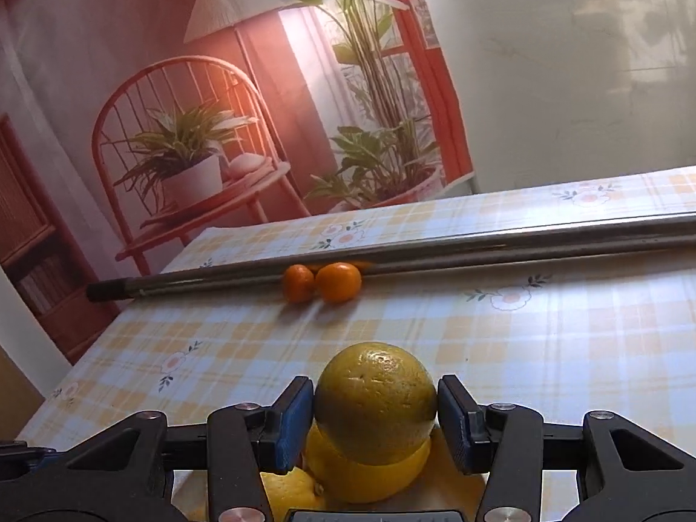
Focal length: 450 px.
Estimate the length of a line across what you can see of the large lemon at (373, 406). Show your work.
True size ~ 3.9 cm
Opposite edges: (362, 463), (387, 344)
Apparent size = sqrt((387 - 362)**2 + (463 - 344)**2) = 122 px
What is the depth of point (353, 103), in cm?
105.1
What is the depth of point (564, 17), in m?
1.080
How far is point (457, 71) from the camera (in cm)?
127.2
